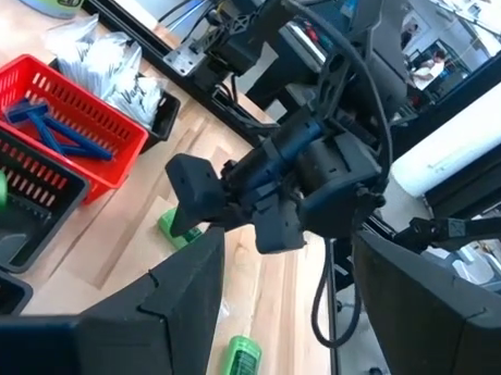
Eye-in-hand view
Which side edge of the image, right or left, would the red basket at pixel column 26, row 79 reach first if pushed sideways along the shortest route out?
left
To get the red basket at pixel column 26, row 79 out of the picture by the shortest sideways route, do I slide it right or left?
left
